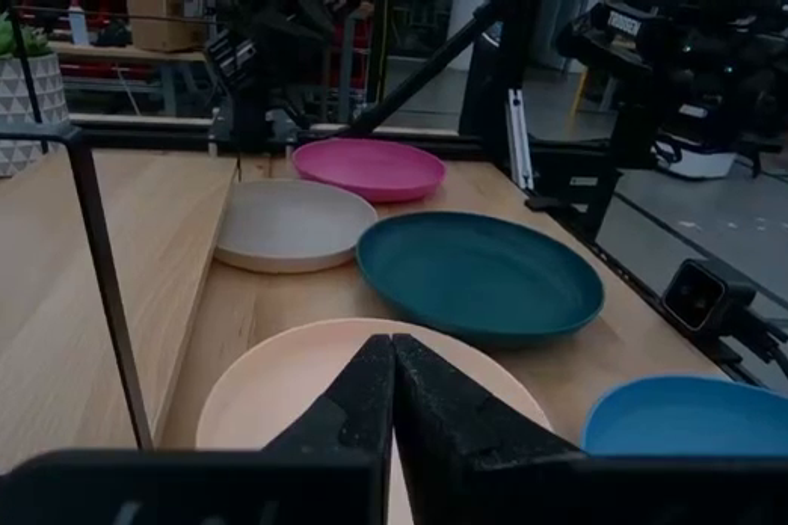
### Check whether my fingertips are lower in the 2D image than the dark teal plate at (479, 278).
Yes.

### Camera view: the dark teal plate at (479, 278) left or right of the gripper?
Relative to my fingers, the dark teal plate at (479, 278) is on my right.

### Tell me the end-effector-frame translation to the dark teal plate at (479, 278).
The fingertips will meet the dark teal plate at (479, 278) after a gripper-frame move of 10.5 cm right, 10.1 cm down and 32.8 cm forward.

